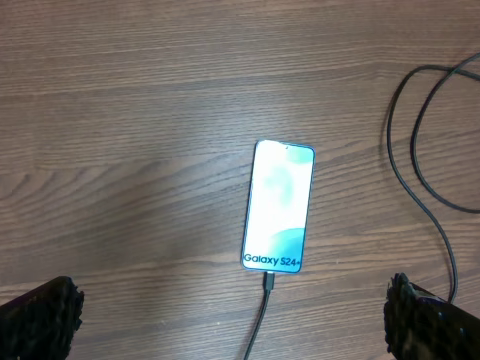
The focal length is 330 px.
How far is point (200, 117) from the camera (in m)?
0.397
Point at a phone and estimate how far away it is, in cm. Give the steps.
Position in the image: (283, 160)
Edges: (270, 270), (286, 143)
Span in the image = √((286 − 270)² + (270 − 143)²) = 128 px
Physical span ≈ 15.7 cm
Distance = focal length × physical span / span in the image = 330 × 15.7 / 128 = 40.5 cm
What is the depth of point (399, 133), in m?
0.435
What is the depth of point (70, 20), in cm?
37.9
